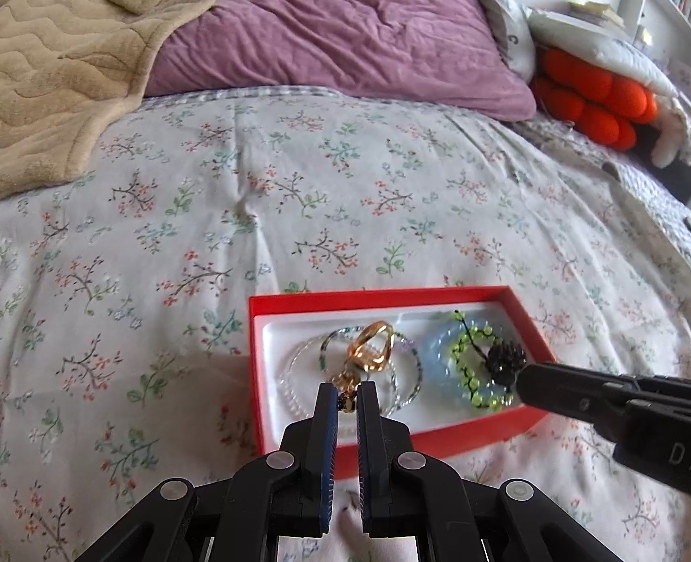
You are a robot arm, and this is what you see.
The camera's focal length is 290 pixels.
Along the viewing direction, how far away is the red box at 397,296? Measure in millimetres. about 209 millimetres
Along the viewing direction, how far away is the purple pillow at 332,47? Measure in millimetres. about 513 millimetres
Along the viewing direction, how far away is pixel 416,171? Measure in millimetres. about 390 millimetres
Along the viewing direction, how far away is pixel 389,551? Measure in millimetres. about 144 millimetres
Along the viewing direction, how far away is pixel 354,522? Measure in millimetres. about 155 millimetres
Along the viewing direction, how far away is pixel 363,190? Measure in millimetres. about 358 millimetres
